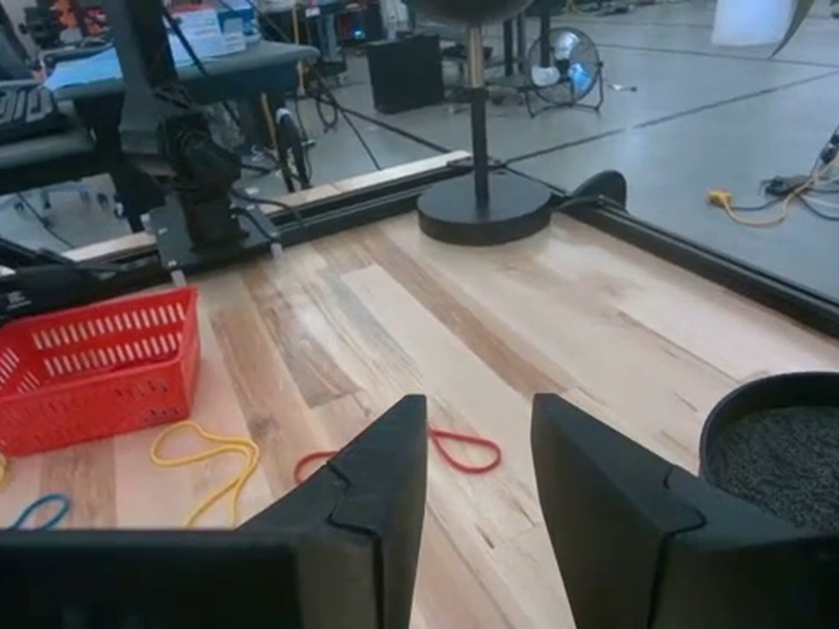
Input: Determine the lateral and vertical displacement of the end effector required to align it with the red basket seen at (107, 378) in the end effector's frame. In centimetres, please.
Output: Go 22.2 cm left and 11.1 cm down.
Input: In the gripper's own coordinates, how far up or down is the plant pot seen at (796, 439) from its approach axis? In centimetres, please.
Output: Move 7.0 cm down.
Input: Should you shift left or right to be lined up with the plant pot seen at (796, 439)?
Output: From what I can see, right.
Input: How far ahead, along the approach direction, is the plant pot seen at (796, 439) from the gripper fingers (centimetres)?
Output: Roughly 10.1 cm.
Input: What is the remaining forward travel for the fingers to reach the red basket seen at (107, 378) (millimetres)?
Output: 237 mm or so.
